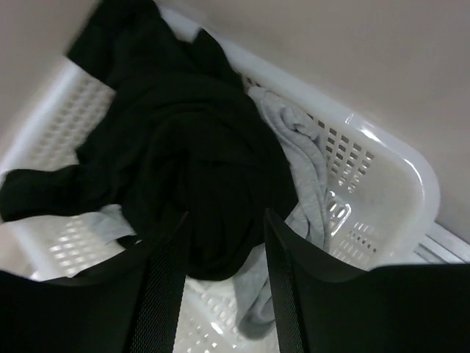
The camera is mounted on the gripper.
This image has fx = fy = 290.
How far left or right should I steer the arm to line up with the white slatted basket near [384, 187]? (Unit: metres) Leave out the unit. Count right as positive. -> +0.110
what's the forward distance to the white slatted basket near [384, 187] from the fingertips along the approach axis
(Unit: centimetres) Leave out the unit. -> 4.4
